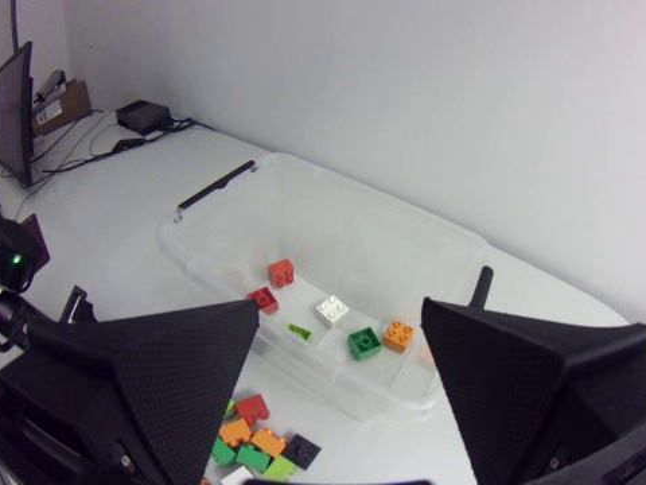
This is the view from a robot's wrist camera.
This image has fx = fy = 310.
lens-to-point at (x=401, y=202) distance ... 30 centimeters.
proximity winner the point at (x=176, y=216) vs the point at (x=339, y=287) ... The point at (x=176, y=216).
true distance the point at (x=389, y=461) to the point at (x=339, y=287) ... 24 centimeters.
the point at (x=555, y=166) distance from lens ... 38 centimeters.
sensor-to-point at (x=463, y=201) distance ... 52 centimeters.
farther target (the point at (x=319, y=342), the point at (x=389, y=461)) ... The point at (x=319, y=342).
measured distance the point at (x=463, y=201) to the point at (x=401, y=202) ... 29 centimeters.
